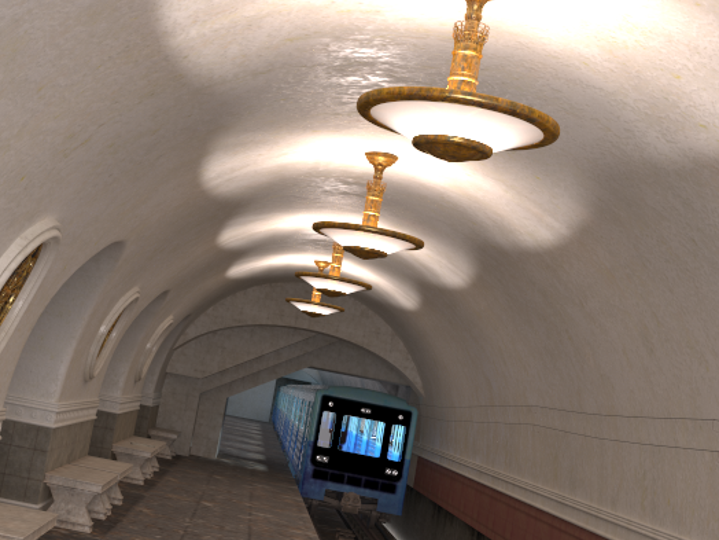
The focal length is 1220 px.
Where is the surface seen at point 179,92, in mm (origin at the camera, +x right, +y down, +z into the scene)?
(-1127, -1109, 7519)

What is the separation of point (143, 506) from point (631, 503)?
6.64 meters

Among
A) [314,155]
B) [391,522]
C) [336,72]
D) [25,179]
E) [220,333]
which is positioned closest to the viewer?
[25,179]

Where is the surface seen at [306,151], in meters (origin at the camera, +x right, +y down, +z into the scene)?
(-0.47, -1.06, 10.92)

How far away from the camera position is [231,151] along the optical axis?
10107 mm

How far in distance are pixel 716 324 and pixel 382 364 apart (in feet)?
62.3

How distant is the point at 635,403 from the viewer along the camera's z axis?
11.4 metres

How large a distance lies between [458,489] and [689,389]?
36.3 feet

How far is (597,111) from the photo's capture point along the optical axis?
25.5 ft

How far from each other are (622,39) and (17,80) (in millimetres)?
3147

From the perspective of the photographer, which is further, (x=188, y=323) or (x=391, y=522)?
(x=391, y=522)

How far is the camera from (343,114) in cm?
947

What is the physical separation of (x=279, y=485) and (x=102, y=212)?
1473 cm

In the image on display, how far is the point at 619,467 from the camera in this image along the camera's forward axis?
477 inches

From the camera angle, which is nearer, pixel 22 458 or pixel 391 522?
pixel 22 458

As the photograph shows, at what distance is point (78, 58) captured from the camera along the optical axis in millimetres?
5841

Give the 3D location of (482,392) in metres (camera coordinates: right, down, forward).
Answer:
(1.82, 1.83, 18.79)

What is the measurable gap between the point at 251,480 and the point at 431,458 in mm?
3514

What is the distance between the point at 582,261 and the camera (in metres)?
10.9

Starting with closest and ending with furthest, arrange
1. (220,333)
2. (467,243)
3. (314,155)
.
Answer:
(314,155), (467,243), (220,333)

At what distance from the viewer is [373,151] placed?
10878 mm

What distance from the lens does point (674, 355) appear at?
10.0 metres

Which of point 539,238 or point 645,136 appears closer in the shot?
point 645,136
